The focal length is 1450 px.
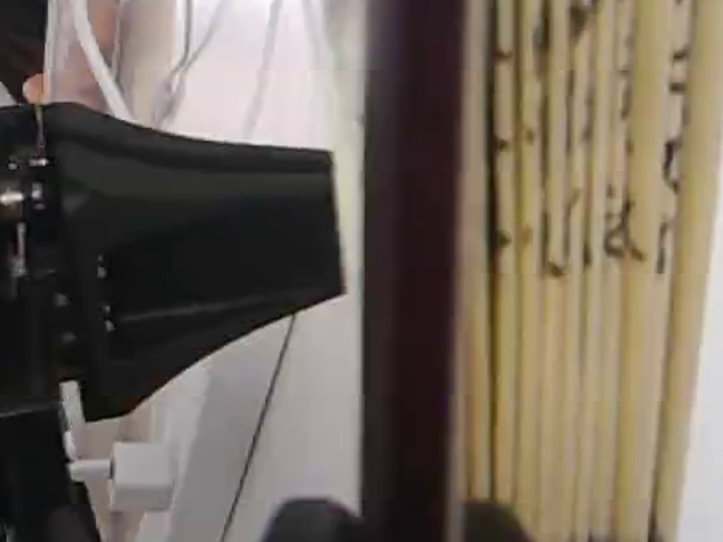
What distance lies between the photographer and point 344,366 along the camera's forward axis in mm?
574

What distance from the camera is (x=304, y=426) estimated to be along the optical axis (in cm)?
63.0

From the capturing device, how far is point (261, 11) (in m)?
0.739

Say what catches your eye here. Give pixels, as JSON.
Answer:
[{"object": "pleats", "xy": [586, 163]}, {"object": "guard", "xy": [410, 163]}]

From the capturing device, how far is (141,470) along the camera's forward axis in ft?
2.602
